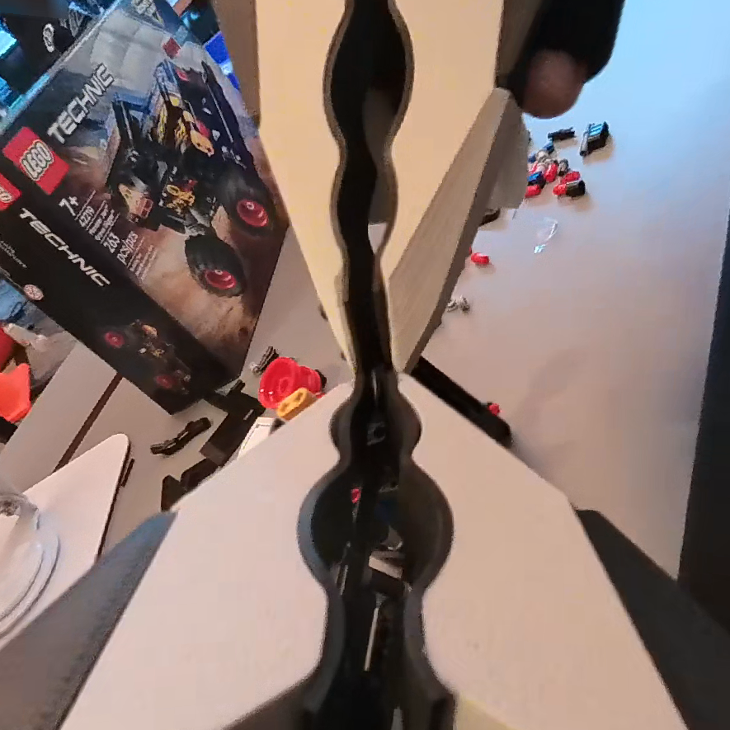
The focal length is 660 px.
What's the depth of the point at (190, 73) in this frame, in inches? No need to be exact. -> 22 in.
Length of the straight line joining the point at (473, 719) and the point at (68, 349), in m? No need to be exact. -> 3.88 m.
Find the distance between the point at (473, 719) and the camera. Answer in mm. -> 63 mm.
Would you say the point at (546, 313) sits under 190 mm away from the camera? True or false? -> False.
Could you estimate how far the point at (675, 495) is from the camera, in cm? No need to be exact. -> 22 cm.
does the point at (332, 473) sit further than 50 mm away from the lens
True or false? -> True.
